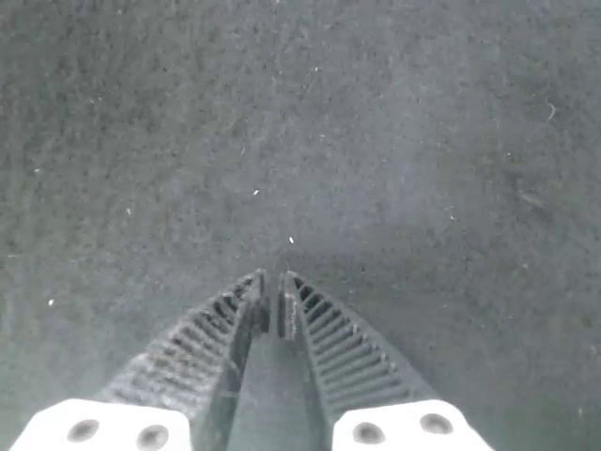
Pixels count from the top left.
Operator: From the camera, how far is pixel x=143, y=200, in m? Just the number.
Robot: 0.142
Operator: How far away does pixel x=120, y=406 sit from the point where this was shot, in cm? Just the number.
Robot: 7.7
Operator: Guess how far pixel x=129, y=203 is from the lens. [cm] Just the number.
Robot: 14.2
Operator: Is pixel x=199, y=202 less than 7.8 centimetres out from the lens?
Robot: no
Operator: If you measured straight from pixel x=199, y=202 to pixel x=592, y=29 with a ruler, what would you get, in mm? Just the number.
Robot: 154
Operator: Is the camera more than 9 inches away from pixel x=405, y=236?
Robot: no
